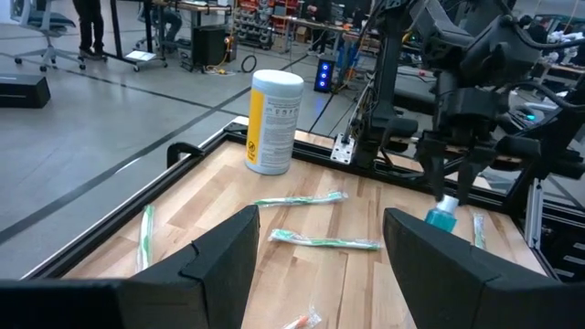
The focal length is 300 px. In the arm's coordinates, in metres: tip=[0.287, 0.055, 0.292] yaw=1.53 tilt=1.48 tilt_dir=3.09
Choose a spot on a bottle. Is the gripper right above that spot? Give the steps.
Bottle: at (440, 218)
Where the gripper would land: below the picture
Offset right in the picture ~ 0.189 m
Offset up in the picture ~ 0.211 m
Picture right, in the arm's axes = (cos(yaw), sin(yaw)) = (cos(1.53), sin(1.53)) = (0.041, 0.999)
Picture up, in the arm's axes = (-sin(yaw), cos(yaw)) = (-0.999, 0.041)
Move = offset right * picture right + offset up * picture up = 0.189 * (0.041, 0.999) + 0.211 * (-0.999, 0.041) = (-0.203, 0.197) m
New position = tip + move = (0.287, 0.055) + (-0.203, 0.197) = (0.084, 0.252) m
Distance to move = sqrt((-0.203)**2 + 0.197**2) = 0.283 m
Lined up (within 0.02 m)? 0.283 >= 0.02, so no
